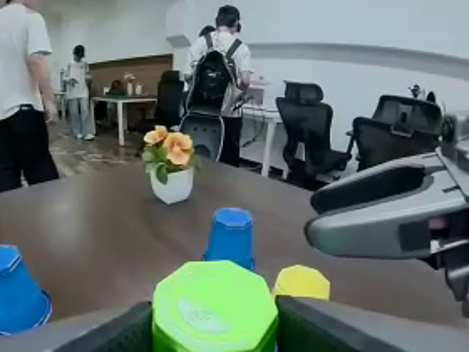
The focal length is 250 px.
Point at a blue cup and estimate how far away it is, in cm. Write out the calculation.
Position in the image: (233, 225)
Opposite edges: (211, 231), (251, 241)
Size in the image = √((251 − 211)² + (241 − 231)²) = 41 px
Real size ≈ 5.1 cm
Depth = focal length × real size ÷ size in the image = 250 × 5.1 ÷ 41 = 31.1 cm
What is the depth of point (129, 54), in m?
3.855
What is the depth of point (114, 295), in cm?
27.0
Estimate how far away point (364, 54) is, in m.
2.003
